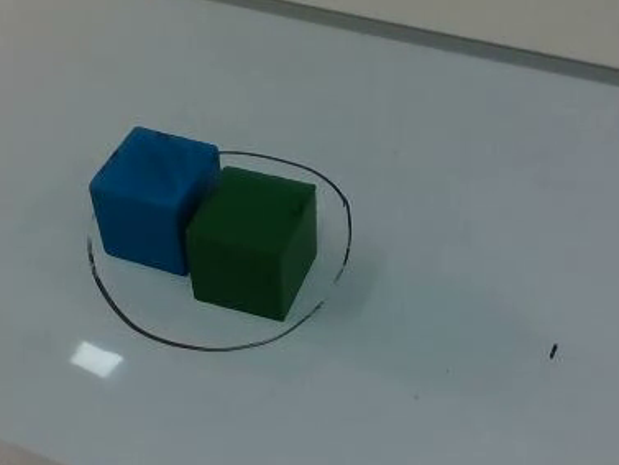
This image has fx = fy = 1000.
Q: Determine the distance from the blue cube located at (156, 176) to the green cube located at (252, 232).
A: roughly 6.3 cm
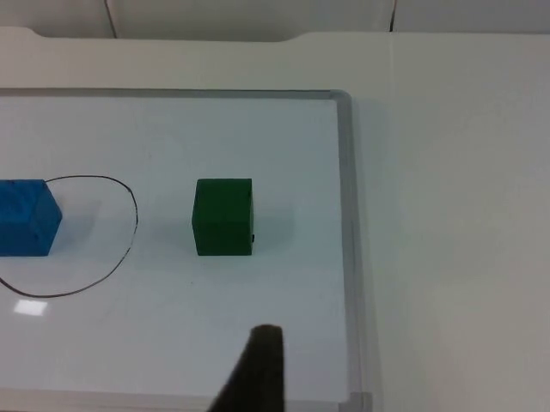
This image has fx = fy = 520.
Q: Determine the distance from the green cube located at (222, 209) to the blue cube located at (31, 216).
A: roughly 16.0 cm
